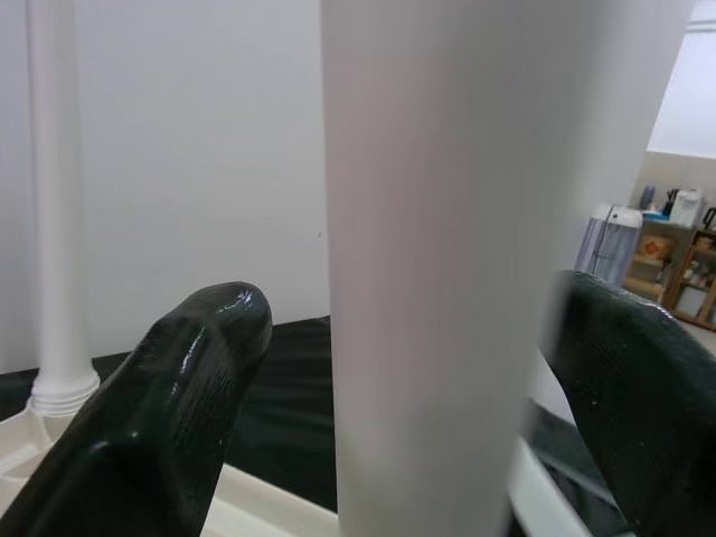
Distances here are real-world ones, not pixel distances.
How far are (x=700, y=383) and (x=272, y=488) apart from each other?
34.5 cm

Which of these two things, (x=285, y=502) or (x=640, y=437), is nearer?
(x=640, y=437)

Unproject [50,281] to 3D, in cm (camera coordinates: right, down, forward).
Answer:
(-24.1, 1.0, 35.3)

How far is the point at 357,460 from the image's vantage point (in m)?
0.082

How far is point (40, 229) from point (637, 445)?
15.68 inches

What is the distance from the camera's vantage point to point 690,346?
0.064 meters

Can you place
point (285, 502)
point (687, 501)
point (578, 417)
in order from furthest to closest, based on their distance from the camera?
point (285, 502), point (578, 417), point (687, 501)

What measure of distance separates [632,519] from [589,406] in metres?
0.017

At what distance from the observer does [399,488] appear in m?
0.080

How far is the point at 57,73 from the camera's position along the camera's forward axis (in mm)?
330

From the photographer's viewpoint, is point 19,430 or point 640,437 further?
point 19,430

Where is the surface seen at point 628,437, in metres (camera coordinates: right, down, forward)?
(0.040, 0.025, 0.068)

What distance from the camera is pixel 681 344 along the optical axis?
0.065m

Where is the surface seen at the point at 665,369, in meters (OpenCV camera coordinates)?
(0.042, 0.014, 0.063)

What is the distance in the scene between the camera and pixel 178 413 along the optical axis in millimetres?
60

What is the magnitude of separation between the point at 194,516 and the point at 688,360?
0.238ft

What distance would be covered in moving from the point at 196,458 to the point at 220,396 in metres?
0.010

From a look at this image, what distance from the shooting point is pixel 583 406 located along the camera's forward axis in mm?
79

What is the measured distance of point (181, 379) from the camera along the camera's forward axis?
63mm

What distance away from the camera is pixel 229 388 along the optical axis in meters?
0.076

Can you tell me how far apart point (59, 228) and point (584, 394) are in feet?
1.278

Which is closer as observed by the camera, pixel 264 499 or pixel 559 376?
pixel 559 376

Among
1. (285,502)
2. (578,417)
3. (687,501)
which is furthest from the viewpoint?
(285,502)
